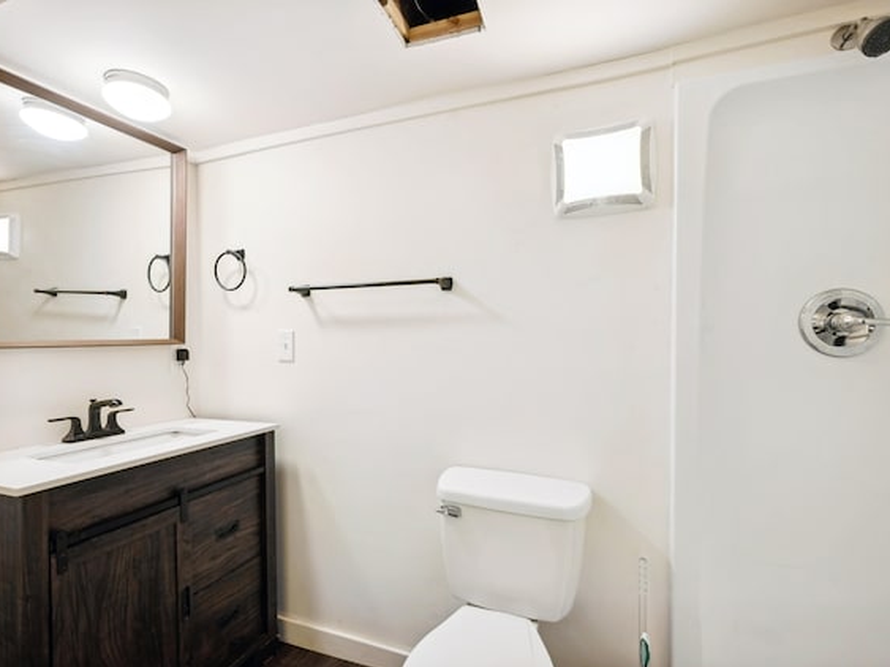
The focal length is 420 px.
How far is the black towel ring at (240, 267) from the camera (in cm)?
180.5
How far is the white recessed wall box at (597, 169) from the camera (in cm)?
127.2
